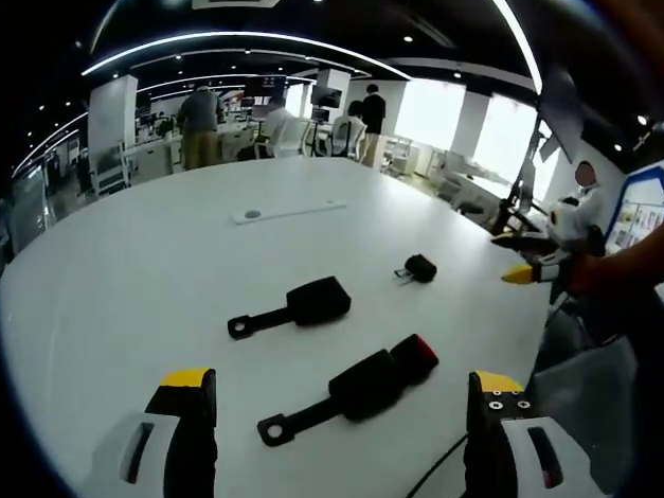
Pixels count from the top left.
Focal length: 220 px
the point at (413, 319) observed depth = 11.8 inches.
range to the point at (445, 332) = 11.2 inches.
foreground pick, the point at (259, 104) vs the point at (196, 375) = The point at (196, 375).
the point at (270, 181) distance from viewpoint = 28.0 inches.
the point at (254, 398) depth = 7.1 inches.
the point at (274, 320) depth (from camera) = 10.4 inches.
